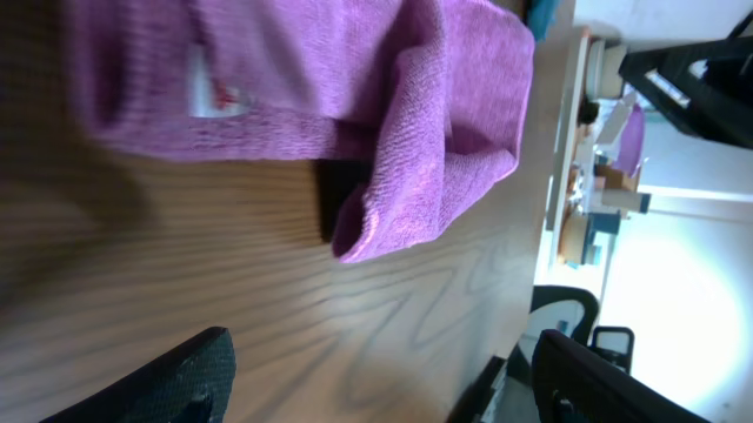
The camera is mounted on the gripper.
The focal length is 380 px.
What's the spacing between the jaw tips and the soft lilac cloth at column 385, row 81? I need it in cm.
approximately 12.8 cm
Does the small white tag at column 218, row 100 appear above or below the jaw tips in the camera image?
above
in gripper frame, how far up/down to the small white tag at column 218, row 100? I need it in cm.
5.1 cm up
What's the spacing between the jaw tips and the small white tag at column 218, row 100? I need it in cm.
approximately 8.8 cm
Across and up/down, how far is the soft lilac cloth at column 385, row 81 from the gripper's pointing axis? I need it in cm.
0.3 cm right, 4.8 cm up
